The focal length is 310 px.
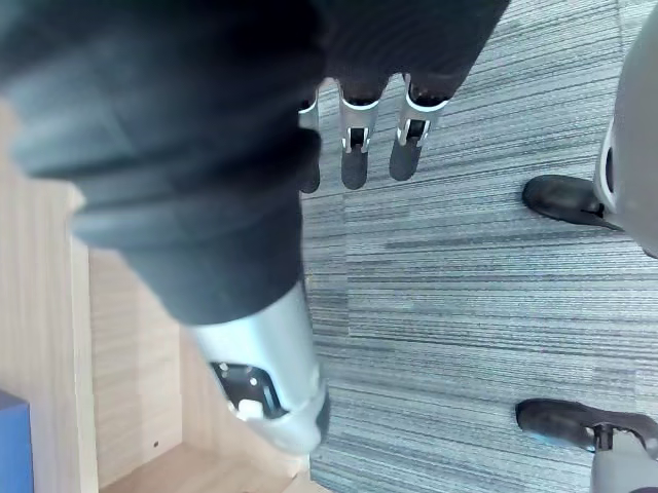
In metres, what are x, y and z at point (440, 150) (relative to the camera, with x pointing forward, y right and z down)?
(0.597, 0.231, -0.205)

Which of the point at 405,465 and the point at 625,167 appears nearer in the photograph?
the point at 625,167

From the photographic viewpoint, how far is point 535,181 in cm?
51.6

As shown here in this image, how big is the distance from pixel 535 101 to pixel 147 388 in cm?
99.3

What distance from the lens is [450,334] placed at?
588mm

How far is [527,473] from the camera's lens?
52.6cm

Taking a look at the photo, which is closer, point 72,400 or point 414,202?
point 72,400

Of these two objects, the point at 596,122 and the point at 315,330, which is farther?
the point at 315,330

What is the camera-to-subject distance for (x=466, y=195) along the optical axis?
57.6 centimetres

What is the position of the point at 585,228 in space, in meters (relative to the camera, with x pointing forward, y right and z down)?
(0.494, 0.423, -0.046)

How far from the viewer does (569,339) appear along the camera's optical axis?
0.50m

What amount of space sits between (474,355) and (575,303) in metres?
0.18

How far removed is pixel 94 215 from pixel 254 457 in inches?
32.00

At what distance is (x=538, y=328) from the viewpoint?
523 millimetres

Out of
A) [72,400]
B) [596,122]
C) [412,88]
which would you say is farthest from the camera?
[596,122]

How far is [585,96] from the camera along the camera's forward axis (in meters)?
0.49

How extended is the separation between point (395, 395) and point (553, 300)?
1.110 feet

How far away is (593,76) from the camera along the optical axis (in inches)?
19.01

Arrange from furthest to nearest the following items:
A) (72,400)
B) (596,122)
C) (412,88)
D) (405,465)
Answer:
(405,465), (596,122), (72,400), (412,88)

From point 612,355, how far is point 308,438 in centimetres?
61.4

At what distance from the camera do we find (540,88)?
0.52m

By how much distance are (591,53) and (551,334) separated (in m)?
0.45

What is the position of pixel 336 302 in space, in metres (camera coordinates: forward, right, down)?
(0.705, 0.038, 0.102)
